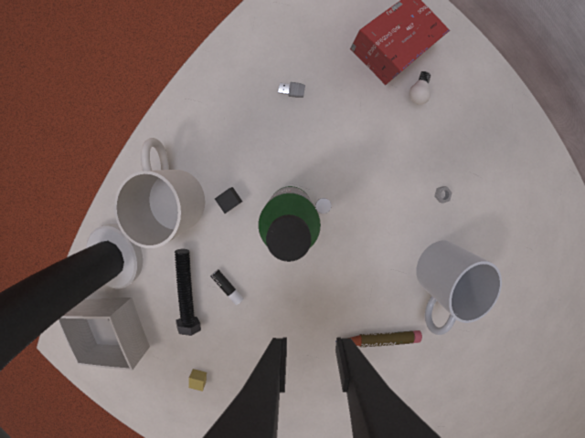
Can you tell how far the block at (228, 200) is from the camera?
323 millimetres
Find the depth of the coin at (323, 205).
344 millimetres
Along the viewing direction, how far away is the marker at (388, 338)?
360 millimetres
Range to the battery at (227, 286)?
350 millimetres
